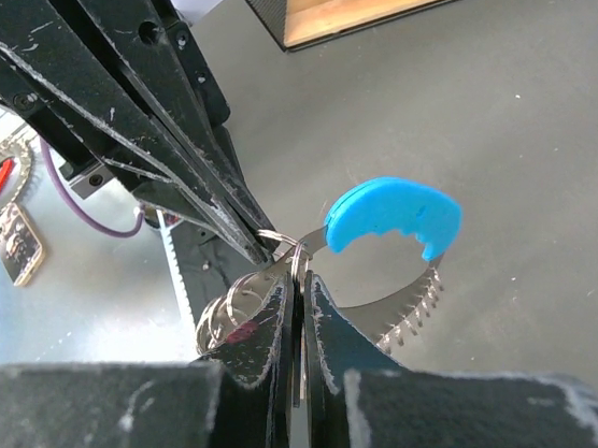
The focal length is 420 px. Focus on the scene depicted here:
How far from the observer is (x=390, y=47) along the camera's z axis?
0.460 m

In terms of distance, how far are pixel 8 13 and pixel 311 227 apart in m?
0.342

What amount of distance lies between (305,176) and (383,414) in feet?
1.437

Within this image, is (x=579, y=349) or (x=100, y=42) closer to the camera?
(x=100, y=42)

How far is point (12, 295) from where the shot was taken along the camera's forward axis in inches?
25.47

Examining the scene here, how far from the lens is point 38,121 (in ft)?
0.531

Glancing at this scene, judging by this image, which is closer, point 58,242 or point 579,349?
point 579,349

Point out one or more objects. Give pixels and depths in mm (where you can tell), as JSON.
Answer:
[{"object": "serrated metal blade", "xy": [412, 308]}, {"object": "blue tag", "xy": [394, 213], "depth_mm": 174}]

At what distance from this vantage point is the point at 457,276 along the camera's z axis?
1.179 feet

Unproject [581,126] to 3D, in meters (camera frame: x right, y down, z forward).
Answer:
(0.239, -0.083, 0.346)

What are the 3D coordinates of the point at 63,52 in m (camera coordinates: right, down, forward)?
(-0.070, -0.052, 0.128)

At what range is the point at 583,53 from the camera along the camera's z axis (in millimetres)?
362

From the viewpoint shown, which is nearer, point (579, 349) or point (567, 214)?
point (579, 349)

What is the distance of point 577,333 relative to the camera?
0.307 meters

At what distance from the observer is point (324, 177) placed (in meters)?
0.452

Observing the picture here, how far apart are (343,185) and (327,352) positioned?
1.197 feet

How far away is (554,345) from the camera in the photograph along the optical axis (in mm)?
311

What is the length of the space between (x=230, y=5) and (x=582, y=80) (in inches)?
18.58
